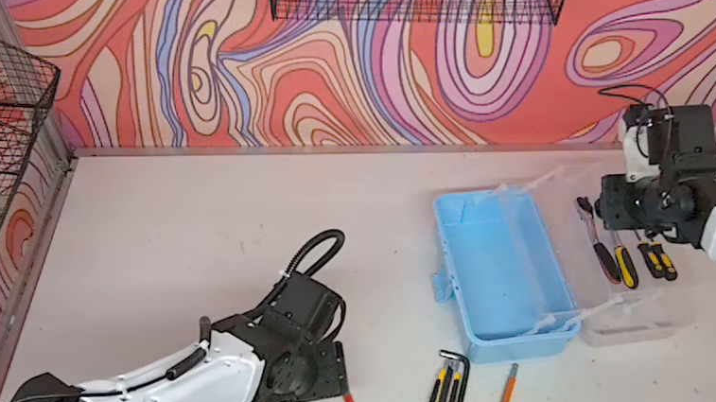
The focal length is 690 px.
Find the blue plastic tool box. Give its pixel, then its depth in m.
(507, 296), 1.041 m
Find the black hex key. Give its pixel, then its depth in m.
(463, 384), 0.948 m
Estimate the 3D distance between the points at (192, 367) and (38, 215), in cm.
76.2
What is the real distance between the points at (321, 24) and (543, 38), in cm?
35.9
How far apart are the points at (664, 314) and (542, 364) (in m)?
0.211
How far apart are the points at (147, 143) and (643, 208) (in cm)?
86.8
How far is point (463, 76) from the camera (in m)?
1.177
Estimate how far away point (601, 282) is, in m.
0.919
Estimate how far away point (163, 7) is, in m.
1.064
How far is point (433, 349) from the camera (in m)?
0.986
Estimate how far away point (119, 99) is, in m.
1.181
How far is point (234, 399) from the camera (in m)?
0.619
